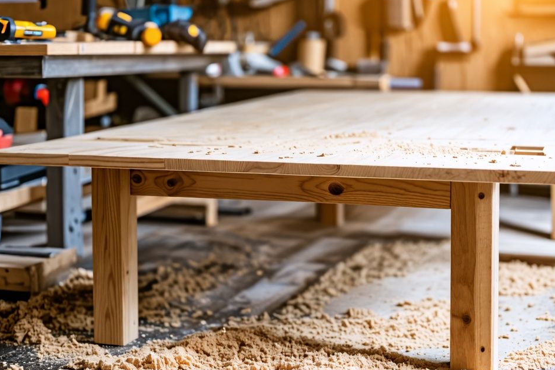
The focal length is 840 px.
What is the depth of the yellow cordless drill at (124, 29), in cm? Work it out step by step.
Opposite edges: (96, 17), (162, 36)
Actual size: about 30.9 cm
Apparent size = sqrt((162 - 96)^2 + (36 - 17)^2) = 69 px
Distance = focal length * actual size / apparent size = 840 * 30.9 / 69 = 376.2 cm
